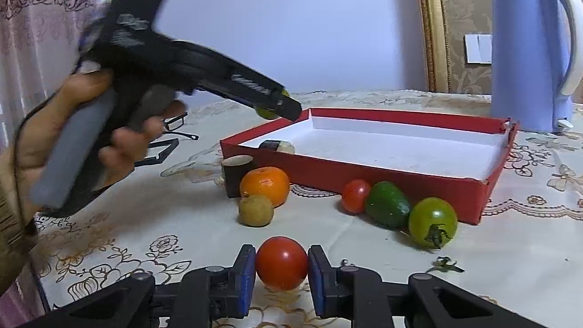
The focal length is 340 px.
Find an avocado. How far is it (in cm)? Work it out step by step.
Location: (388, 207)
Edges: (381, 224), (396, 187)
Size in pixels = sqrt((396 - 381)^2 + (224 - 187)^2) = 40 px
Actual size ≈ 2.9 cm
Depth = focal length * actual size / size in pixels = 340 * 2.9 / 40 = 24.6 cm
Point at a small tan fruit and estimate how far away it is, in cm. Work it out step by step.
Location: (256, 209)
Edges: (238, 210), (273, 210)
Size in pixels = 273 - 238 = 35 px
Actual size ≈ 2.8 cm
Depth = focal length * actual size / size in pixels = 340 * 2.8 / 35 = 27.2 cm
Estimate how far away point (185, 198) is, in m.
0.35
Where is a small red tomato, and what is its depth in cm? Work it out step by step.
Location: (355, 192)
Edges: (349, 213), (359, 179)
Size in pixels = sqrt((359 - 349)^2 + (213 - 179)^2) = 35 px
Actual size ≈ 2.8 cm
Depth = focal length * actual size / size in pixels = 340 * 2.8 / 35 = 27.2 cm
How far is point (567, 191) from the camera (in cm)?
22.5
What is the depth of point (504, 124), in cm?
32.8
